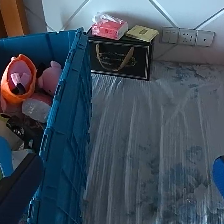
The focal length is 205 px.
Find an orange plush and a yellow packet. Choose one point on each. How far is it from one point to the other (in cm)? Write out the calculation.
Orange plush: at (17, 79), depth ~ 44.8 cm
Yellow packet: at (142, 33), depth ~ 80.8 cm
Difference in the image plane ~ 39.6 cm
Depth difference = 80.8 - 44.8 = 36.0 cm
Straight-line distance = sqrt(difference in the image plane**2 + depth difference**2) = sqrt(39.6**2 + 36.0**2) = 53.5 cm
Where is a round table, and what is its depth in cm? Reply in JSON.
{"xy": [193, 154], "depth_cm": 61.1}
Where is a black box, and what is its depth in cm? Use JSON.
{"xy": [120, 58], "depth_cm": 83.4}
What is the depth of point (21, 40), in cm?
58.4
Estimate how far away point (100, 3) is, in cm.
82.8
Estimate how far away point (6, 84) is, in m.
0.446
